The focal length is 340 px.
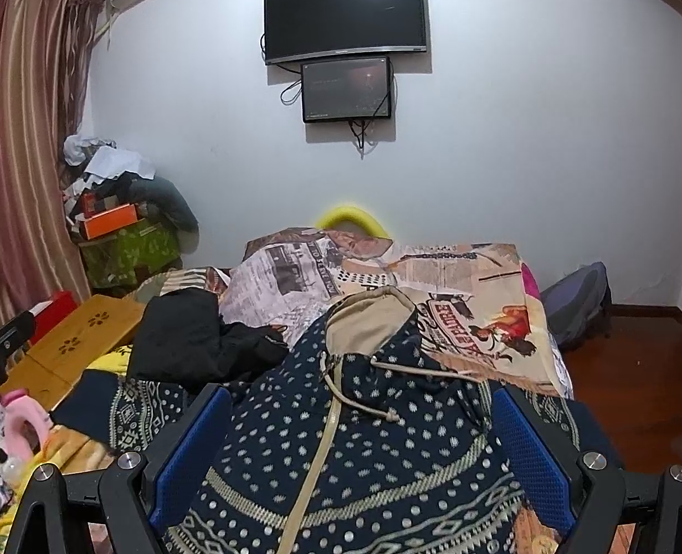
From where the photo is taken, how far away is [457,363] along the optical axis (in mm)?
459

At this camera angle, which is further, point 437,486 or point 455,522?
point 437,486

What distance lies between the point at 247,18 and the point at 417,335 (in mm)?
1697

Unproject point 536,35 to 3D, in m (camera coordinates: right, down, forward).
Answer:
(0.863, -1.124, 1.072)

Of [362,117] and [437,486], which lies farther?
[362,117]

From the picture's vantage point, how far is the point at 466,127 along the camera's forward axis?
4.410 ft

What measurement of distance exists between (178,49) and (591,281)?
236.7cm

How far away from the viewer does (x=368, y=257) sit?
90.0 centimetres

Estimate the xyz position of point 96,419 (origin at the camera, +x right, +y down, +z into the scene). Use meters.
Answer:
(-0.421, 0.231, 0.432)

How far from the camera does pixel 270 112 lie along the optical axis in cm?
148.7

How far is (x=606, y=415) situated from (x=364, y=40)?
1816 mm

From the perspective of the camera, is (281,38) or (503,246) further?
(281,38)

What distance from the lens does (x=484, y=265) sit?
0.821 metres

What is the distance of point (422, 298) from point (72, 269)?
70.24 inches

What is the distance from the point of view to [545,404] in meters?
0.370

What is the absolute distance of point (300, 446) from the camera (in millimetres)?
375

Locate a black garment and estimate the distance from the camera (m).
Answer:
[191,340], 0.576 m

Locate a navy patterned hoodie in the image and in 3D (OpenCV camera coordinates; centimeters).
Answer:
(369, 485), at (2.5, 20.0, 28.4)

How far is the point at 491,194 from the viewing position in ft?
4.729

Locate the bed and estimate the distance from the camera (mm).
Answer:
(480,285), 786 mm
